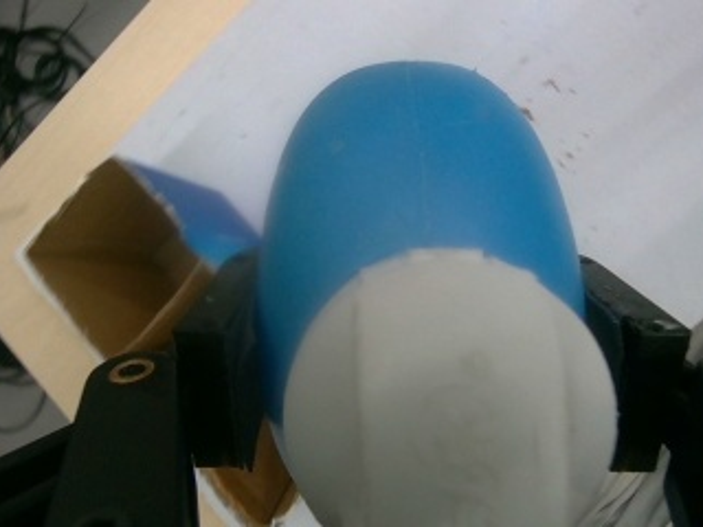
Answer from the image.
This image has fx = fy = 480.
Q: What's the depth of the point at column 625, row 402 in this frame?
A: 7.6 cm
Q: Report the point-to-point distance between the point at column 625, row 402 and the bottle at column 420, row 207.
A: 4.6 cm
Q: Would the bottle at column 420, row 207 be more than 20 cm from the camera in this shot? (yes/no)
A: no
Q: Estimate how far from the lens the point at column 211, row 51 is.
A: 47.4 cm
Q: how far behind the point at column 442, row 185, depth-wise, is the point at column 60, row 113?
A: 44.8 cm
